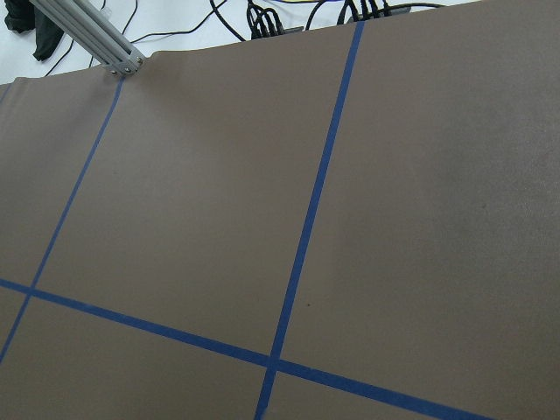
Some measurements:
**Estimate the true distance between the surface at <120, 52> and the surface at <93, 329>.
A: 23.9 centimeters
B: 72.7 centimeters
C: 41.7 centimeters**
C

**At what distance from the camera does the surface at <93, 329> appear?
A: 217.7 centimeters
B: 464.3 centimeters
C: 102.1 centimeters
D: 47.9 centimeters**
D

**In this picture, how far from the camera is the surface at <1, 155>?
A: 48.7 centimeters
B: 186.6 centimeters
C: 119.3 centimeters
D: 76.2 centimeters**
D

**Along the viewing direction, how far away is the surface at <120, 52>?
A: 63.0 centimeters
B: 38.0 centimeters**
A

